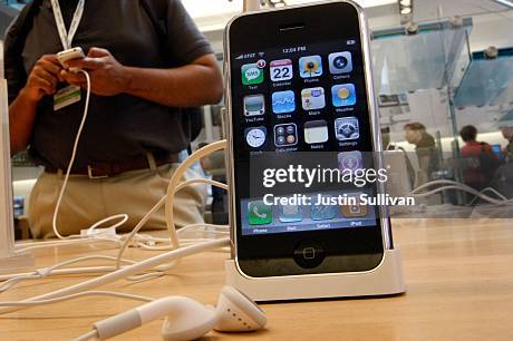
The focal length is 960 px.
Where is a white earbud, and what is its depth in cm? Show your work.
Location: (238, 312)
Edges: (218, 302), (263, 325)
Apparent span = sqrt((263 - 218)^2 + (325 - 302)^2) = 51 px
Real span: about 1.8 cm
Depth = focal length * real span / apparent span = 960 * 1.8 / 51 = 33.9 cm
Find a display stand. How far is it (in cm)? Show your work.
Location: (323, 282)
Edges: (230, 284), (402, 278)
Apparent span = sqrt((402 - 230)^2 + (284 - 278)^2) = 172 px
Real span: about 6.7 cm
Depth = focal length * real span / apparent span = 960 * 6.7 / 172 = 37.4 cm
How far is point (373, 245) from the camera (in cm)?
37.9
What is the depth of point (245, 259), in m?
0.39
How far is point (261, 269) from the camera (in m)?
0.38
